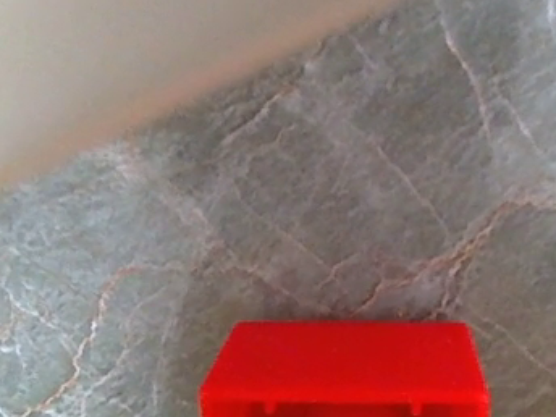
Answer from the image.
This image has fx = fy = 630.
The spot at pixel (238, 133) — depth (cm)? 8.5 cm
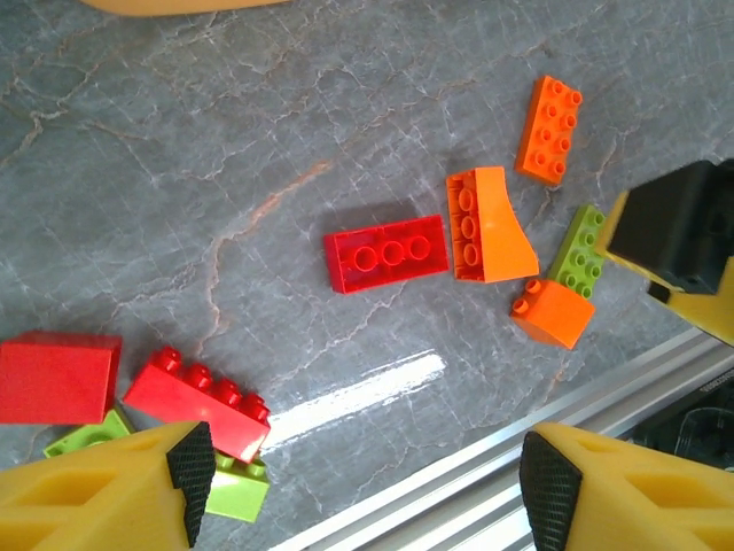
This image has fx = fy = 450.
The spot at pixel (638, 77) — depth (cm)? 33.0 cm
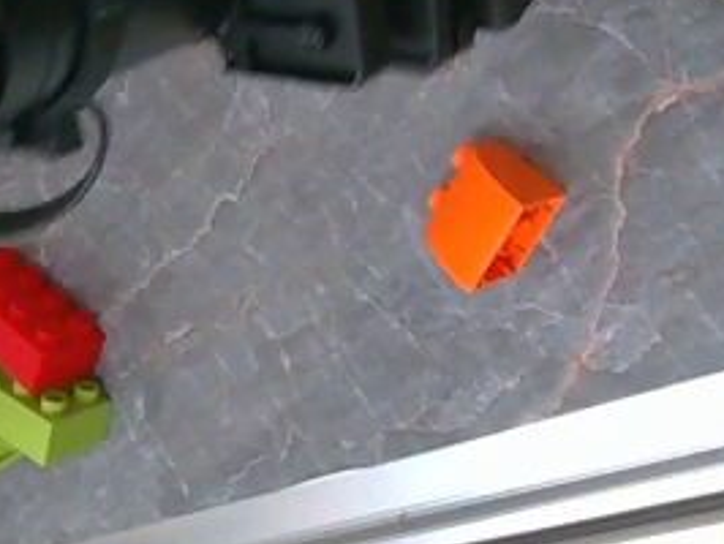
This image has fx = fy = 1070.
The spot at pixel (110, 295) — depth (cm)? 42.9 cm
